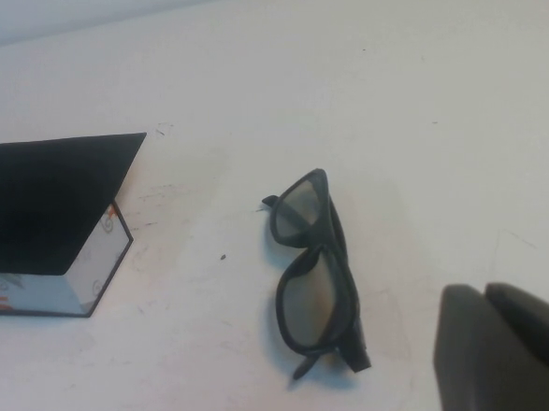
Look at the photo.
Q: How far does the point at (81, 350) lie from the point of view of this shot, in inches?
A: Maybe 11.9 in.
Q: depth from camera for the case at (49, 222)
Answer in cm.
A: Its depth is about 32.6 cm.
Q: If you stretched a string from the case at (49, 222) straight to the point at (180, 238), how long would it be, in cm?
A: About 8.0 cm.
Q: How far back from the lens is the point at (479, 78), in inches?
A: It's about 17.8 in away.
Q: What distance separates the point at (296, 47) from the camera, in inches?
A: I'd estimate 22.1 in.
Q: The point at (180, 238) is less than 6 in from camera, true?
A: no
